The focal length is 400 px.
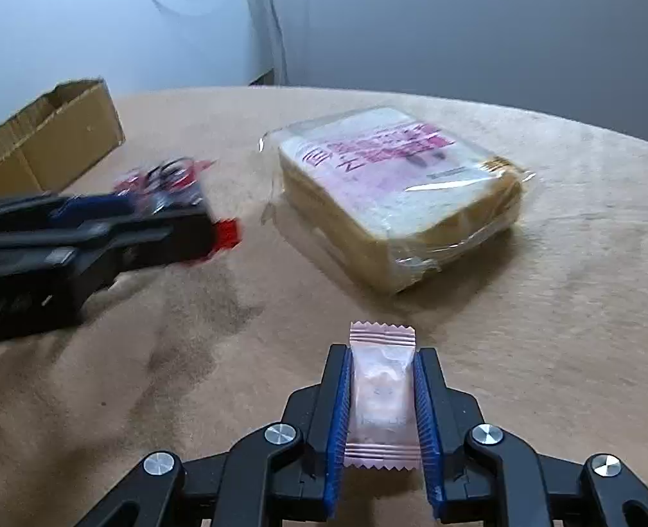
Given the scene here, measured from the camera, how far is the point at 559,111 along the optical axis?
573 mm

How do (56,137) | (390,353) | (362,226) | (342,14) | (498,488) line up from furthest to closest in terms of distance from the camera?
(342,14) → (56,137) → (362,226) → (390,353) → (498,488)

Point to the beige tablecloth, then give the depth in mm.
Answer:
[632, 335], 123 mm

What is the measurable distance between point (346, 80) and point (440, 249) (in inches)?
27.38

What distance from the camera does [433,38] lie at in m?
0.598

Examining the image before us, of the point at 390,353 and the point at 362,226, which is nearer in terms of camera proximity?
the point at 390,353

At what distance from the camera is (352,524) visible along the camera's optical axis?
10.1 cm

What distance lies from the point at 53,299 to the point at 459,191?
6.04 inches

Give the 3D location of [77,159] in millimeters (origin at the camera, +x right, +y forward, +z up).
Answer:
(-221, 293, 89)

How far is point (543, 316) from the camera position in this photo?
5.56 inches

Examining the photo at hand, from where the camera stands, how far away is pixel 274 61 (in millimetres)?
773

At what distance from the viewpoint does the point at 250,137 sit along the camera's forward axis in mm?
283

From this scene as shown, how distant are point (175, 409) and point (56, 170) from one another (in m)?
0.259

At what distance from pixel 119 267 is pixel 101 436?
7.1 centimetres

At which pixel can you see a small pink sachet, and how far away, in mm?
(382, 399), 111 mm

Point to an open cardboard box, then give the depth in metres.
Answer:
(48,135), 0.258 metres

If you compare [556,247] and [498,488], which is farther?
[556,247]

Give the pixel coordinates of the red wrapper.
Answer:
[164,177]

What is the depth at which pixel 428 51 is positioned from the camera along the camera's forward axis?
620 mm

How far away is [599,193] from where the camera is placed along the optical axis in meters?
0.184

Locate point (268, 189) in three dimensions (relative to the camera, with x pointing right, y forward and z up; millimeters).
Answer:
(-33, 230, 43)
